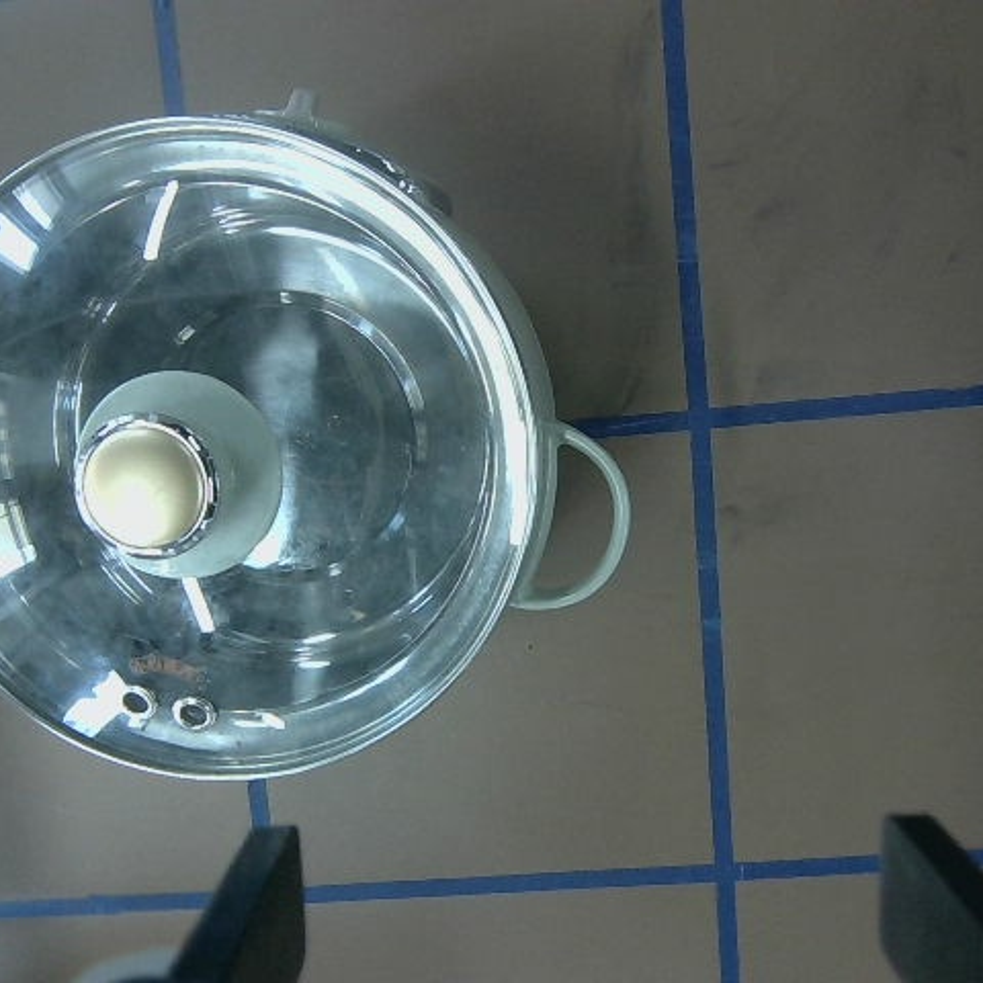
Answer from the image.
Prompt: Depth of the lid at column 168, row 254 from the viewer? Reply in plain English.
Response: From the look of it, the lid at column 168, row 254 is 368 mm from the camera.

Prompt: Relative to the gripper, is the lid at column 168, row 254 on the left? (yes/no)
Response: Yes.

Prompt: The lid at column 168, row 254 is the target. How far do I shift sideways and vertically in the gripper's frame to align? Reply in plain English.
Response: The alignment correction needed for the lid at column 168, row 254 in gripper coordinates is 147 mm to the left and 131 mm up.

